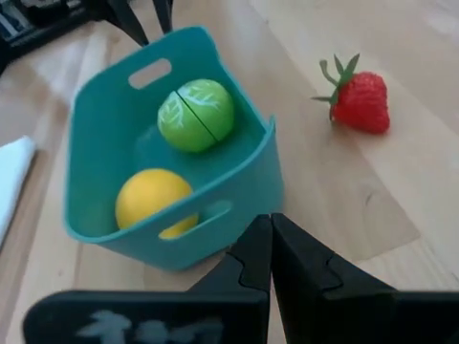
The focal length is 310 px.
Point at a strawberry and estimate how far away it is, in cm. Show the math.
Pixel: (357, 100)
Endpoints: (313, 99), (386, 92)
Apparent size = √((386 − 313)² + (99 − 92)²) = 73 px
Real size ≈ 4.1 cm
Distance = focal length × real size ÷ apparent size = 310 × 4.1 ÷ 73 = 17.4 cm
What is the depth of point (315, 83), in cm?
22.6
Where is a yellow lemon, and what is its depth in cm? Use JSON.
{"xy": [155, 187], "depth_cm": 16.0}
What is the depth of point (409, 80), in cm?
19.6
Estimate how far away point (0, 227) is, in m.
0.243
